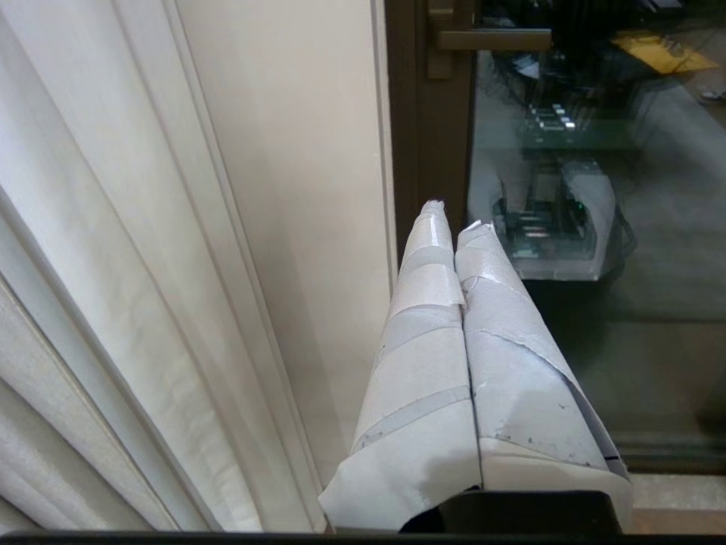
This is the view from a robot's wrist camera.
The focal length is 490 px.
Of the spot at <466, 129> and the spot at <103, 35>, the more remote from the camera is the spot at <466, 129>.
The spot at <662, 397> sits 103 cm from the camera.
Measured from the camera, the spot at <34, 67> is 38 cm away.
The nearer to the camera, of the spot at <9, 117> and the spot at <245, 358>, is the spot at <9, 117>.
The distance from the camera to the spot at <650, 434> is 114 cm.
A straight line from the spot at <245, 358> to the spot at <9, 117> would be 41 cm long.
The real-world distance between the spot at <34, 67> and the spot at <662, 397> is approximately 119 cm.
